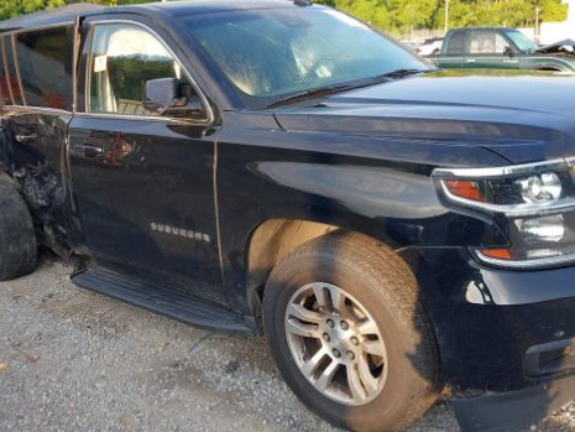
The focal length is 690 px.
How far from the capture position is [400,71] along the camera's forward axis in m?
3.89

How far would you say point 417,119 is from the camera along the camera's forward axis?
8.81 feet

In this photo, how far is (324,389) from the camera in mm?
3014

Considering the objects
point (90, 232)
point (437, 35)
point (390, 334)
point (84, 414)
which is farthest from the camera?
point (437, 35)

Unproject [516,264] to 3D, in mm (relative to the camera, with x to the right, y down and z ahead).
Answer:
(802, 169, 2424)

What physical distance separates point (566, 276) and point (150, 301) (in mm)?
2194

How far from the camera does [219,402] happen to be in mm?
3331

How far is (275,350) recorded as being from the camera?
3148 mm

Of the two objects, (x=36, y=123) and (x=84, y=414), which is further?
(x=36, y=123)

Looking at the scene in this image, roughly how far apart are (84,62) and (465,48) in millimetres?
12151

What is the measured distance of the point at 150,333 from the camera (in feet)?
13.5

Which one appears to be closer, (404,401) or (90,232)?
(404,401)

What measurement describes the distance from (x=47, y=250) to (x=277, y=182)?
3247 millimetres

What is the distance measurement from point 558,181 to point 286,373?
1464 mm

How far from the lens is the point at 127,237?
3818mm

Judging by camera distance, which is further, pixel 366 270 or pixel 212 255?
pixel 212 255

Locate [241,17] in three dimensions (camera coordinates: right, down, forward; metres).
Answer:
(-0.25, -1.10, 3.82)

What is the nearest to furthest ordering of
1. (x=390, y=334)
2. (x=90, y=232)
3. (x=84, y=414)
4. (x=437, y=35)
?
1. (x=390, y=334)
2. (x=84, y=414)
3. (x=90, y=232)
4. (x=437, y=35)

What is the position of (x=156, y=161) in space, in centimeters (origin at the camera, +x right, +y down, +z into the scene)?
(-66, -27, 348)

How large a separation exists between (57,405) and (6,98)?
228 cm

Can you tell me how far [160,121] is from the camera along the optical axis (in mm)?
3497

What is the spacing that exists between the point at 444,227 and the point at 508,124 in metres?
0.45

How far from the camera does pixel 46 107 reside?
4305 mm
